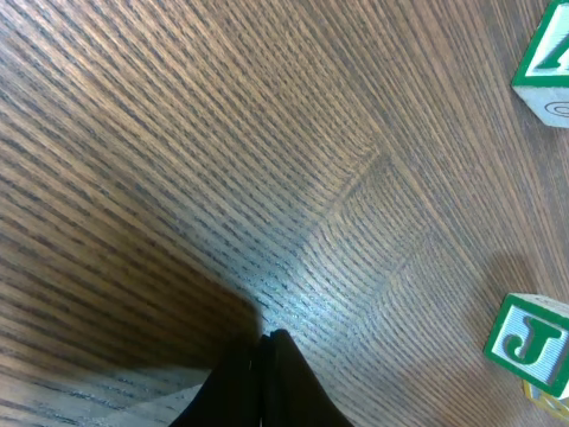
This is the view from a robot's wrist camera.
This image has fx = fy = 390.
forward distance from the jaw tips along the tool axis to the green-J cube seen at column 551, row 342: 4 centimetres
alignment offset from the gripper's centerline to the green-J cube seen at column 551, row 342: right by 11 centimetres / down by 3 centimetres
